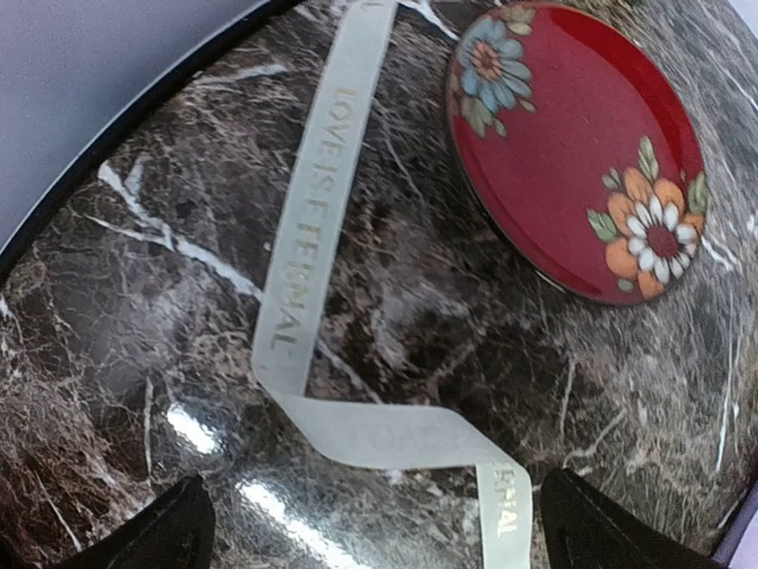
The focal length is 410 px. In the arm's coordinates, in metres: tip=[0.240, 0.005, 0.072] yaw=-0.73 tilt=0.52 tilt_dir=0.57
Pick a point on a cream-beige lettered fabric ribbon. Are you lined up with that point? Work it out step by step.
Cream-beige lettered fabric ribbon: pixel (367, 435)
Going straight down, the gripper lands at: (353, 436)
Gap right in the image ≈ 0.006 m
Gap up in the image ≈ 0.000 m
Image right, in the arm's axes = (cos(yaw), sin(yaw)) = (cos(-0.73), sin(-0.73)) = (0.745, -0.667)
Image up, in the arm's axes = (-sin(yaw), cos(yaw)) = (0.667, 0.745)
Move = gap right × image right + gap up × image up = 0.006 × (0.745, -0.667) + 0.000 × (0.667, 0.745) = (0.004, -0.004) m
Target = tip + move = (0.240, 0.005) + (0.004, -0.004) = (0.244, 0.001) m
Length of the move = √(0.004² + (-0.004)²) = 0.006 m
Lined up (within 0.02 m)? 0.006 < 0.02, so yes
